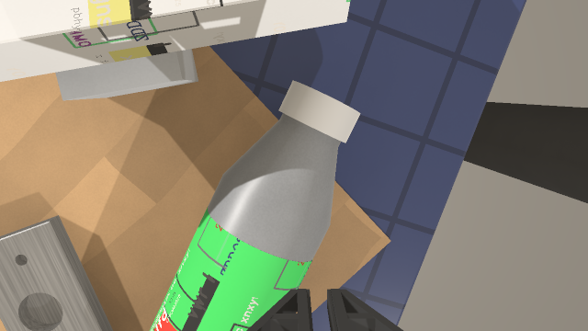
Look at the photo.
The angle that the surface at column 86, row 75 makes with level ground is 0 degrees.
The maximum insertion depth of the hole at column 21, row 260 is 0.5cm.
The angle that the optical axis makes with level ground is 79 degrees.
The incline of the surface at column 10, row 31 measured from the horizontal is 27 degrees.
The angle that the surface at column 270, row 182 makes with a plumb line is 60 degrees.
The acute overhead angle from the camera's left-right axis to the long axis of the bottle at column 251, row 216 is 64 degrees.
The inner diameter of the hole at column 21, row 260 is 0.5cm.
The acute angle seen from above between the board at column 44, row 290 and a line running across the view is 70 degrees.
